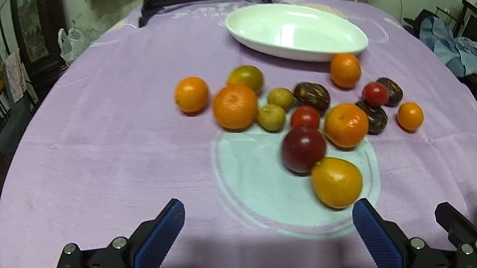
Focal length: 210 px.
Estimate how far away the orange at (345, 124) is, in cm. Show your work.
Actual size: about 4.0 cm
Edge pixels: (330, 109), (361, 140)
Apparent size = sqrt((361 - 330)^2 + (140 - 109)^2) = 44 px
Depth = focal length * actual size / apparent size = 210 * 4.0 / 44 = 19.1 cm
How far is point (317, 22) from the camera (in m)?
0.383
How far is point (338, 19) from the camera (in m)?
0.368
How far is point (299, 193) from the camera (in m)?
0.161
